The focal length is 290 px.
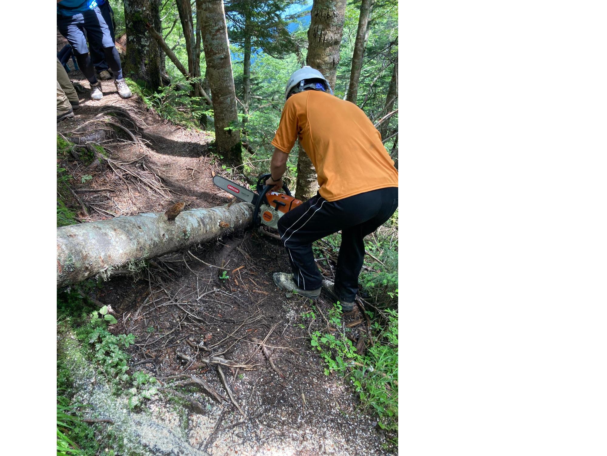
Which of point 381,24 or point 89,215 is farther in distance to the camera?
point 381,24

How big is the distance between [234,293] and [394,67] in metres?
5.53

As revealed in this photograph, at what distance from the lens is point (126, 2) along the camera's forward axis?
564 cm

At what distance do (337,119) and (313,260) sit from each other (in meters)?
1.29

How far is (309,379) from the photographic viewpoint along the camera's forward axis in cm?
209

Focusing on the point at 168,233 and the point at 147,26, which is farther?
the point at 147,26

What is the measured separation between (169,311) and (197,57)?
7544 mm

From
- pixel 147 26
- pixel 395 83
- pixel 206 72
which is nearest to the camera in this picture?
pixel 206 72

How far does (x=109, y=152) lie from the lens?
3688 millimetres

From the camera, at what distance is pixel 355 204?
2.30 metres

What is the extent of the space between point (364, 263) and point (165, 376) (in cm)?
259

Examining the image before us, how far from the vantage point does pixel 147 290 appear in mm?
2314

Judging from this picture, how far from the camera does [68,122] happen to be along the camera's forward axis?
3.90m

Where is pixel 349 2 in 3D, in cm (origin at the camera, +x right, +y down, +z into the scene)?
(154, -754, 973)

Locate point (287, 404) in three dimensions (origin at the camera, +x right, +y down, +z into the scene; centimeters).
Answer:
(-11, 114, 189)

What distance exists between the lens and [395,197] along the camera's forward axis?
2.40 m

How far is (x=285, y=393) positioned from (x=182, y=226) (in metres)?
1.52

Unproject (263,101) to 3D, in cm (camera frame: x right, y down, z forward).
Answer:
(-146, -464, 1069)

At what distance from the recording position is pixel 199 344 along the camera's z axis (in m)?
2.04

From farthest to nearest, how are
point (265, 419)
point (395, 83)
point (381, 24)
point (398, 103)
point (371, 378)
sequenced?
point (381, 24) > point (395, 83) > point (371, 378) > point (265, 419) > point (398, 103)

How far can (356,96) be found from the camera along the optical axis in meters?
7.77

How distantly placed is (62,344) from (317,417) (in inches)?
62.3
